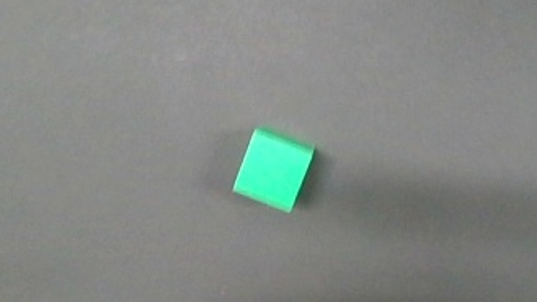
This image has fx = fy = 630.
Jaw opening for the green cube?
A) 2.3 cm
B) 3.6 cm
B) 3.6 cm
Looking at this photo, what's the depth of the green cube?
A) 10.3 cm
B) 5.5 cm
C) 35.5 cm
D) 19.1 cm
C) 35.5 cm
